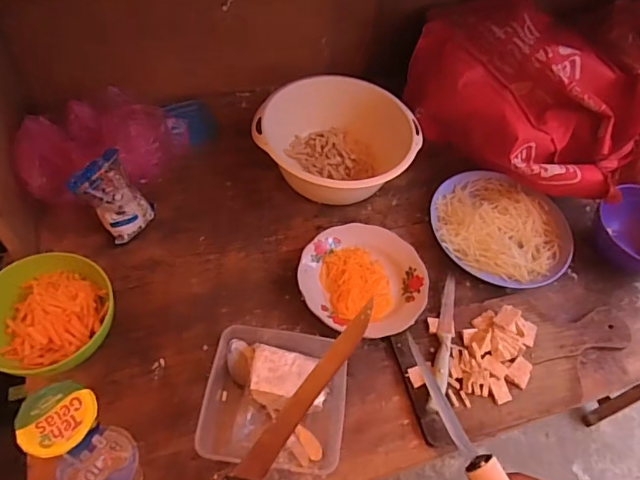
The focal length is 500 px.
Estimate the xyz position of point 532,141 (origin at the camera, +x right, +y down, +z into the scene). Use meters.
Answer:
(0.327, -0.151, 0.760)

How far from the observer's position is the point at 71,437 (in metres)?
0.483

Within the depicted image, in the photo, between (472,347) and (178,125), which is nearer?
(472,347)

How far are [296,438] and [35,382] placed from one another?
317 millimetres

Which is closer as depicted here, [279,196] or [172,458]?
[172,458]

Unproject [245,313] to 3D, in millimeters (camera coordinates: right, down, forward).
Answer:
(-102, 100, 677)

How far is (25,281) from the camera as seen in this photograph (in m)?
0.608

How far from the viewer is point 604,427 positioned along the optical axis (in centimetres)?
139.3

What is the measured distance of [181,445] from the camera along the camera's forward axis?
0.583m

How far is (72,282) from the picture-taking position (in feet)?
2.023

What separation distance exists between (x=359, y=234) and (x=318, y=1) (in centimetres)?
41.3

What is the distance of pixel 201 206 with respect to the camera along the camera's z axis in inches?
30.64

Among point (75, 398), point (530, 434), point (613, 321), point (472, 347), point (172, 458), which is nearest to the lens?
point (75, 398)

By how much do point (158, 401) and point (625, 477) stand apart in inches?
51.94

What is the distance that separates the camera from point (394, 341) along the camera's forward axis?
66.2cm

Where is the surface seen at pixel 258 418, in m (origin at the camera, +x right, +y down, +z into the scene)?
(-0.073, 0.214, 0.597)

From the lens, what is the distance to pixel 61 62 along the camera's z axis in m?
0.796

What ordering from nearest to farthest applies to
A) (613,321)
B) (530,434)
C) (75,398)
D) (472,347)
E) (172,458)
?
(75,398) → (172,458) → (472,347) → (613,321) → (530,434)

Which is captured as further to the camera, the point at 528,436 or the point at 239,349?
the point at 528,436

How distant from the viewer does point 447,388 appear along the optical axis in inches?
24.72

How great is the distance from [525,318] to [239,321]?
1.316 ft

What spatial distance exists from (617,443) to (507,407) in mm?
1016

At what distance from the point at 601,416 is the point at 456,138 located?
99.2 centimetres
